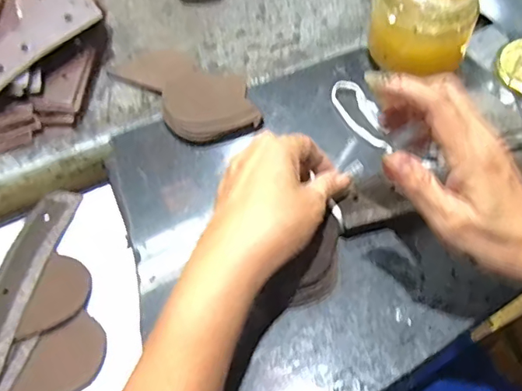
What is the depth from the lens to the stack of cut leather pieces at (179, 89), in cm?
41.5
